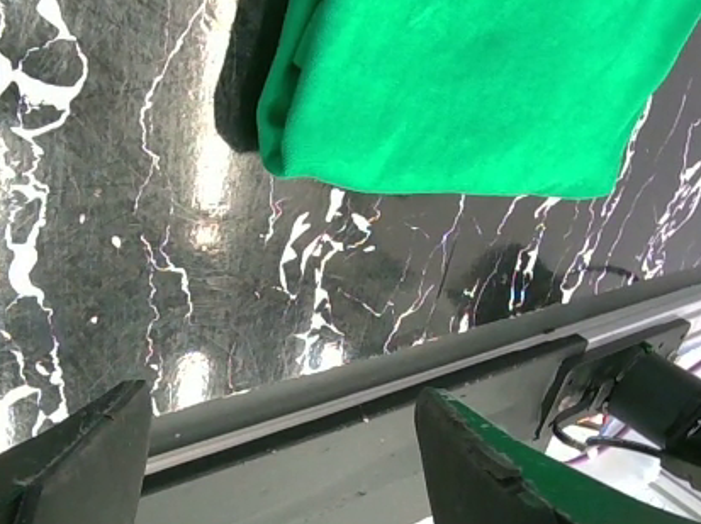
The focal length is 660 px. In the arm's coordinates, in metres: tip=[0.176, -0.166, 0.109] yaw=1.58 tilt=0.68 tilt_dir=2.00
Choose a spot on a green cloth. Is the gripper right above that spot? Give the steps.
Green cloth: pixel (477, 46)
Going straight down, the gripper lands at: (105, 225)
Gap right in the image ≈ 0.131 m
Gap up in the image ≈ 0.047 m
Image right, in the arm's axes = (cos(yaw), sin(yaw)) = (cos(1.58), sin(1.58)) = (-0.009, 1.000)
Image up, in the arm's axes = (-sin(yaw), cos(yaw)) = (-1.000, -0.009)
Move = gap right × image right + gap up × image up = 0.131 × (-0.009, 1.000) + 0.047 × (-1.000, -0.009) = (-0.048, 0.131) m
Goal = tip + move = (0.176, -0.166) + (-0.048, 0.131) = (0.128, -0.035) m
Length of the move = √((-0.048)² + 0.131²) = 0.140 m
Lined up (within 0.02 m)? 0.140 ≥ 0.02, so no
